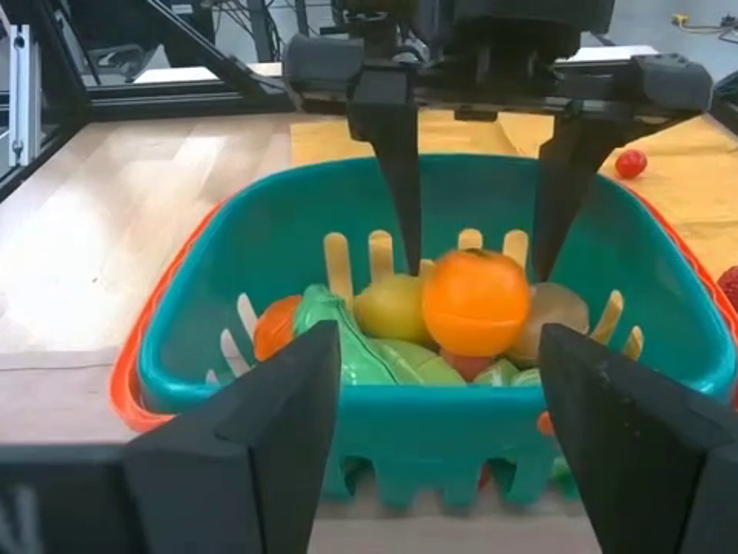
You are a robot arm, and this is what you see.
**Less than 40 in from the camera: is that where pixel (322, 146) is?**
yes

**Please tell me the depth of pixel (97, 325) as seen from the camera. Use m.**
~0.332 m

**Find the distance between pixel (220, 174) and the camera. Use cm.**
~47.5 cm

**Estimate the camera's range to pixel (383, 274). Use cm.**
~29.6 cm

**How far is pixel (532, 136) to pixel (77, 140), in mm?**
~481 mm

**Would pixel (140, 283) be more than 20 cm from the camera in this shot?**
yes

